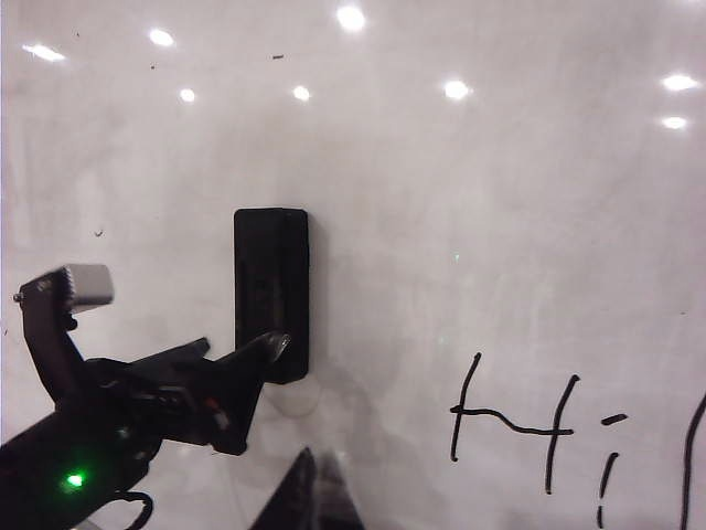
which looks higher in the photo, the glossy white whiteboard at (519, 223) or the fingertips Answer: the glossy white whiteboard at (519, 223)
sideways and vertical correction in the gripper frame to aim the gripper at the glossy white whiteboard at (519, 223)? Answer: right 0.095 m, down 0.048 m
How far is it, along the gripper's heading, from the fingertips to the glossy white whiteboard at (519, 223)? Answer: 0.195 m
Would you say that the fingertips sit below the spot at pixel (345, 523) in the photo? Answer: no
